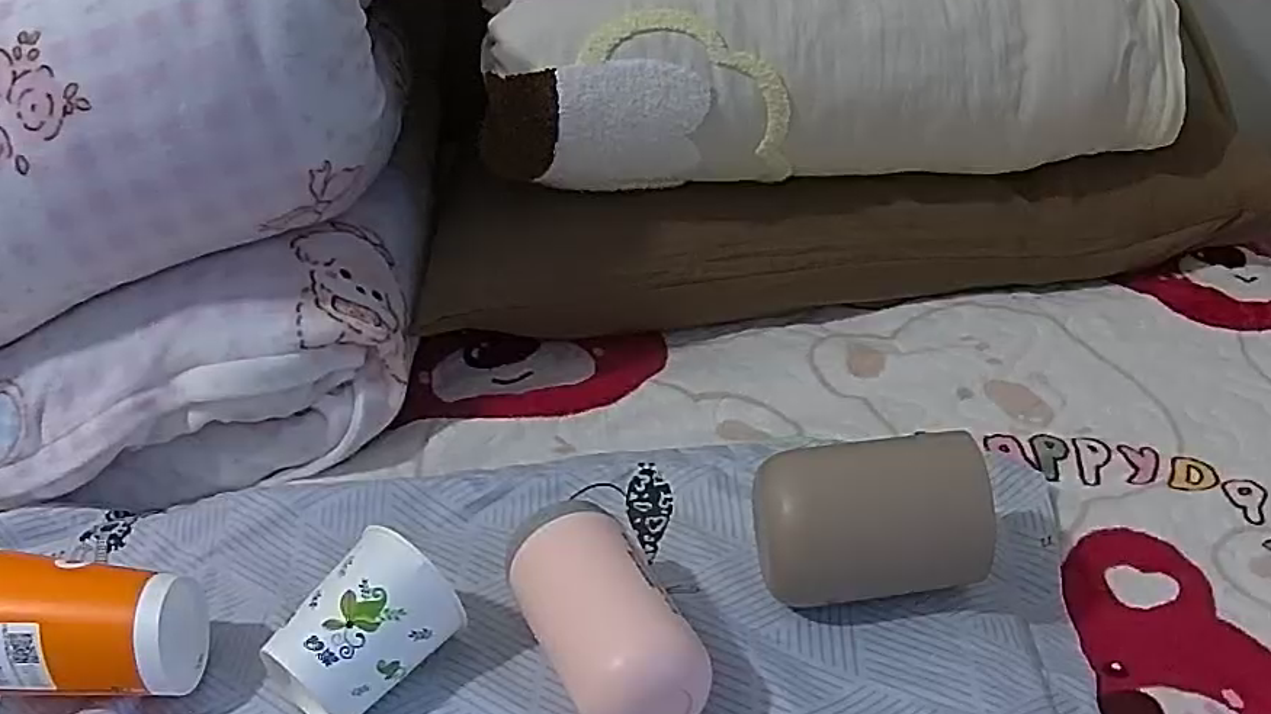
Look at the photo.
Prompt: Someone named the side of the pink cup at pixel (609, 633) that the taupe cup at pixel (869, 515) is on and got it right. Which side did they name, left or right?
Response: right

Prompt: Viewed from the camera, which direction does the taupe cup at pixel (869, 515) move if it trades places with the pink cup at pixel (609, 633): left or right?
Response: left

